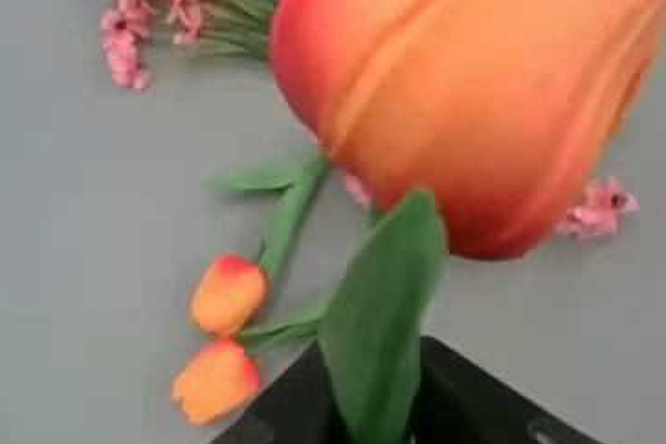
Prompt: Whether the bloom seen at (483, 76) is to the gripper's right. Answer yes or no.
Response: yes

